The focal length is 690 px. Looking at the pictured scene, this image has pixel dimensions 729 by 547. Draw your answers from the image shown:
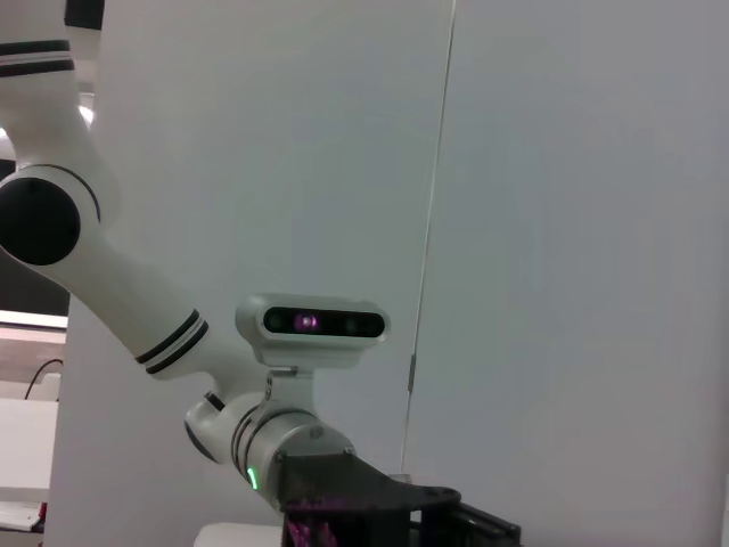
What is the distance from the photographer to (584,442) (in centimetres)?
84.0

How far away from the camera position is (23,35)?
43.8 centimetres

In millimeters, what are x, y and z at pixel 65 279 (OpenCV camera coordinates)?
(-208, 3, 473)

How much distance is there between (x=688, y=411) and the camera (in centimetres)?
85.6

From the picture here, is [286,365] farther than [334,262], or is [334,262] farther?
[334,262]

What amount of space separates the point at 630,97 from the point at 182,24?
53.2 centimetres

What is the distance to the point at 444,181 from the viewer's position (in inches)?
32.06

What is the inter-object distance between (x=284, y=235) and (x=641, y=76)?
1.550ft

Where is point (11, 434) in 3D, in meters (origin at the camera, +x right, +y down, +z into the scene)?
(-0.521, 0.230, 1.006)

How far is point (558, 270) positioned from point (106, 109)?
21.66 inches

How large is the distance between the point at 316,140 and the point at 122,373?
33.9 centimetres

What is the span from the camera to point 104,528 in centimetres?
76.8

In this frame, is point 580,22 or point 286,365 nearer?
point 286,365

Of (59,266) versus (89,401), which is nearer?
(59,266)

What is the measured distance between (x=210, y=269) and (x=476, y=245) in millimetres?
311

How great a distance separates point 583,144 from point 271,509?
565mm

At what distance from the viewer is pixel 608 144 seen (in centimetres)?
83.8

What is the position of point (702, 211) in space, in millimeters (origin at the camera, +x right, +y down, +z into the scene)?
(404, -79, 852)

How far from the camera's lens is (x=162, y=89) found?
0.774 metres

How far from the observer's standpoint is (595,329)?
840 mm

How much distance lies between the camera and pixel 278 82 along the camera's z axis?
0.791m
